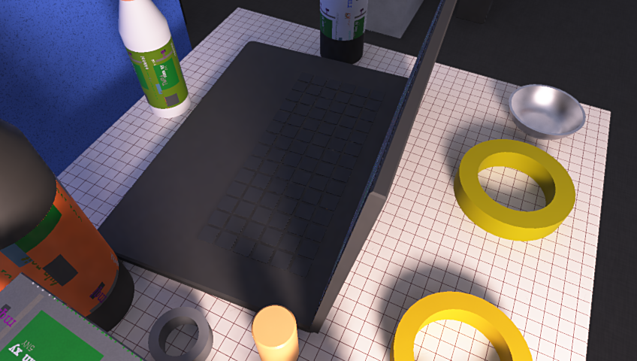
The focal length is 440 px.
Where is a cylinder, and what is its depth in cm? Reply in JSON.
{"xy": [276, 334], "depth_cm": 31.3}
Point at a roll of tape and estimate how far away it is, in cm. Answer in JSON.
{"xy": [175, 322], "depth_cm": 36.9}
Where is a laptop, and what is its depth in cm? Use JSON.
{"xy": [275, 178], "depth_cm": 46.1}
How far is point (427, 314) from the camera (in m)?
0.36
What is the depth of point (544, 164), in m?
0.46
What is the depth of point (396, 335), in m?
0.35
